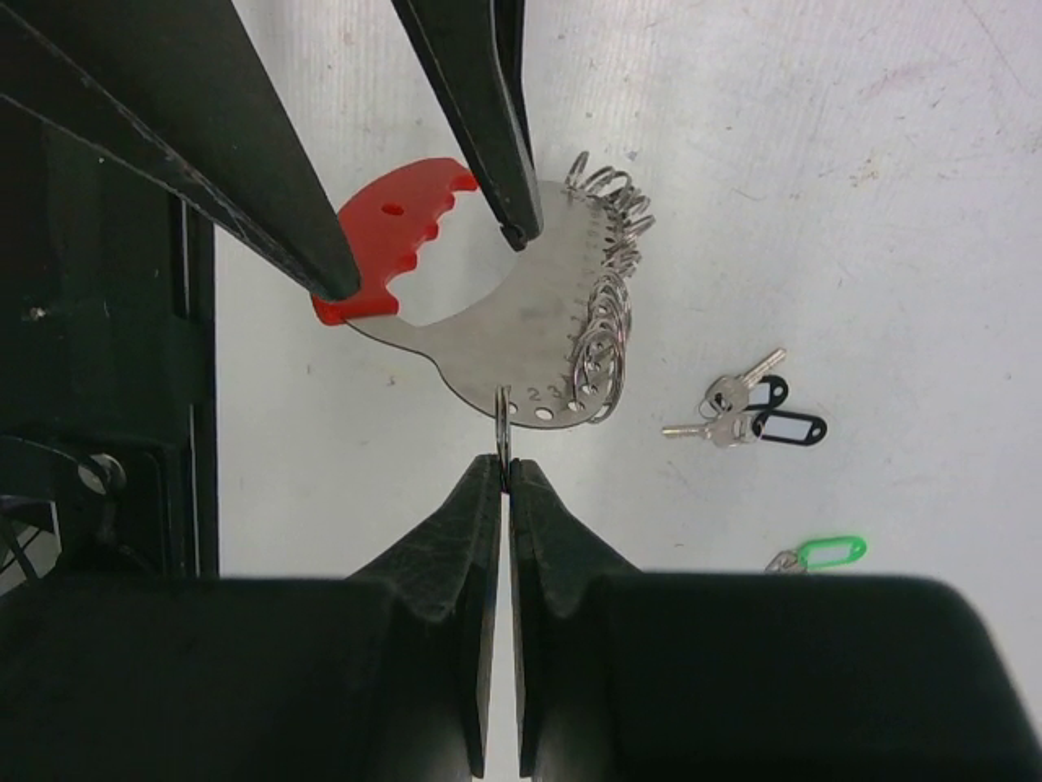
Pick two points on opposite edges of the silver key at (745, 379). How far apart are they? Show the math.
Physical size ≈ 5.0 cm
Opposite edges: (714, 411), (774, 351)
Size in pixels = √((774 − 714)² + (411 − 351)²) = 85 px
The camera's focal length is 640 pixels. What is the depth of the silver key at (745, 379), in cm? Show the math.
Depth = focal length × physical size ÷ size in pixels = 640 × 5.0 ÷ 85 = 37.6 cm
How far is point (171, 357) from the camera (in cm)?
39.0
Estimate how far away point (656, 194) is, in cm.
35.1
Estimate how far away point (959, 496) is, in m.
0.43
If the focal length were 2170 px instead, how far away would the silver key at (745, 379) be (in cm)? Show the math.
Depth = focal length × physical size ÷ size in pixels = 2170 × 5.0 ÷ 85 = 127.6 cm
